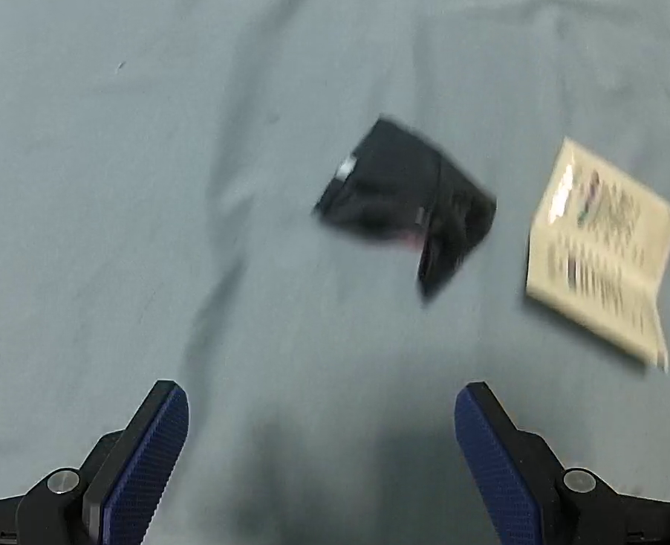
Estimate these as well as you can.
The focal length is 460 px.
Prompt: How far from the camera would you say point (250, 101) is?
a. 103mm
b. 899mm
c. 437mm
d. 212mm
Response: d

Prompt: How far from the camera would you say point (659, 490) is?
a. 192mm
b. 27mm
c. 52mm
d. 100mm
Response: a

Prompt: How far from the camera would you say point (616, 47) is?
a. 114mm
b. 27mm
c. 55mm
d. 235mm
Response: d

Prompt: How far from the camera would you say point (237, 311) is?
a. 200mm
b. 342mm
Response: a

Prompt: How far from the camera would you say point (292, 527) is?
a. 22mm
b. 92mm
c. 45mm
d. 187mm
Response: d

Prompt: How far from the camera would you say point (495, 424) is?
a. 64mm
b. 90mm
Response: b

